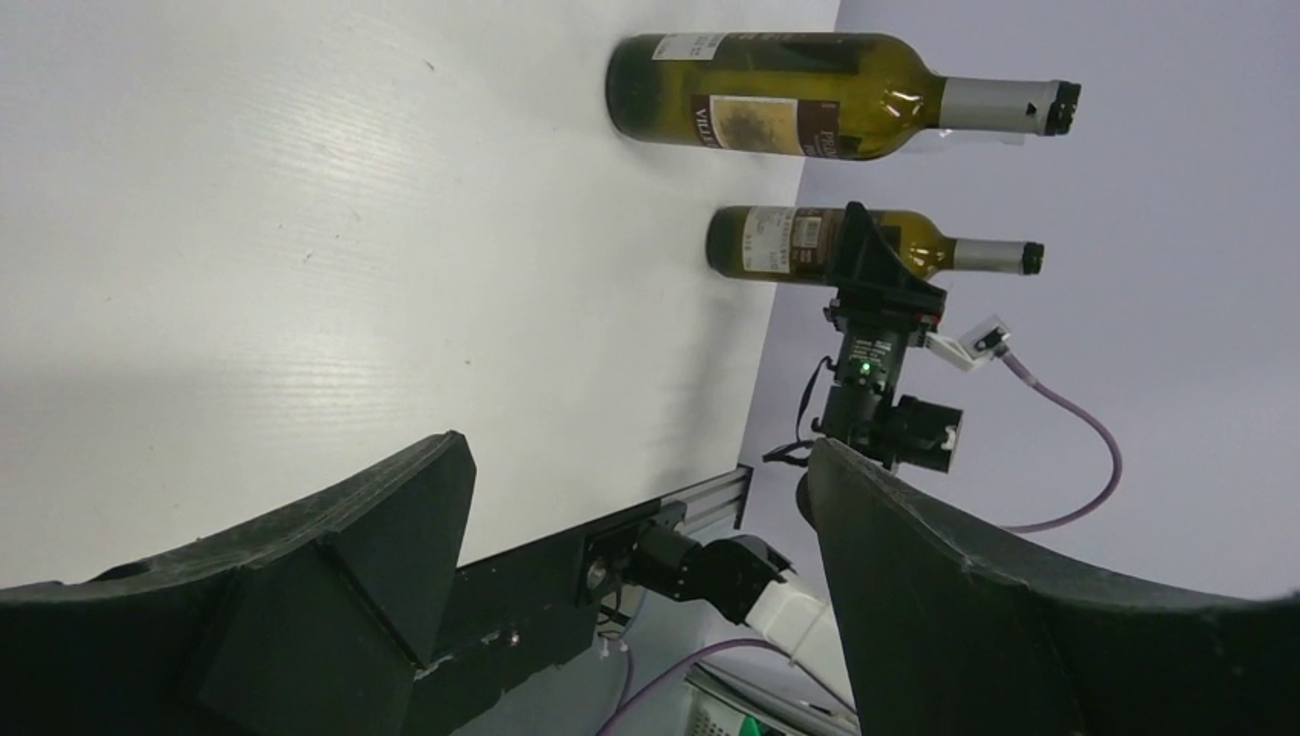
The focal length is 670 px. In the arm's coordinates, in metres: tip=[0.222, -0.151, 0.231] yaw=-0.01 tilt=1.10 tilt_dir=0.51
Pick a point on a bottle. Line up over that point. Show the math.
Bottle: at (823, 95)
Spot straight below the gripper: (148, 294)
Error right in the image ≈ 0.310 m
Error up in the image ≈ 0.065 m
Image right, in the arm's axes = (cos(yaw), sin(yaw)) = (cos(-0.01), sin(-0.01)) = (1.000, -0.010)
Image up, in the arm's axes = (-sin(yaw), cos(yaw)) = (0.010, 1.000)
Move = error right × image right + error up × image up = 0.310 × (1.000, -0.010) + 0.065 × (0.010, 1.000) = (0.311, 0.062) m
Goal = tip + move = (0.222, -0.151) + (0.311, 0.062) = (0.533, -0.089) m
Distance to move = √(0.311² + 0.062²) = 0.317 m
Lined up to begin with (within 0.02 m)? 0.317 ≥ 0.02, so no
